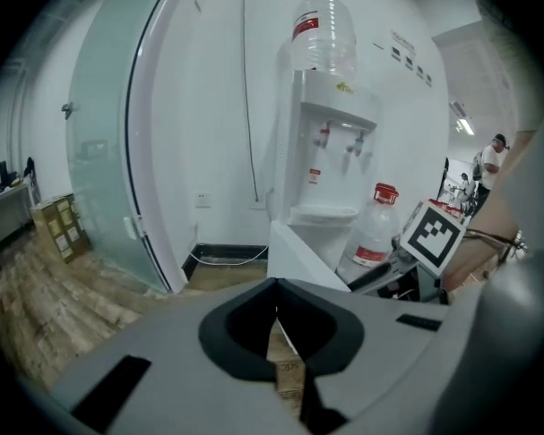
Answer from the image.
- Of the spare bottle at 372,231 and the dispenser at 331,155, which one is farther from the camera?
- the spare bottle
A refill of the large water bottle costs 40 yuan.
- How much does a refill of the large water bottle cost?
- 40 yuan
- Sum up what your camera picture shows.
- It shows a wide-angle view of a white room with a water dispenser, large water bottles and an open frosted glass door, seen from above a gripper.
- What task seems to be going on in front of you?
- Possibly approaching a water dispenser
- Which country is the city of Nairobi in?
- Nairobi is in Kenya.
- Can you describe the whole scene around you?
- A white water dispenser with a large clear bottle on top stands against a white wall, with another large bottle beside it. To the left are a frosted glass door and a cardboard box on a wood-look floor, and to the right are a black-and-white square marker and people. The dark tips of a gripper are visible at the bottom.
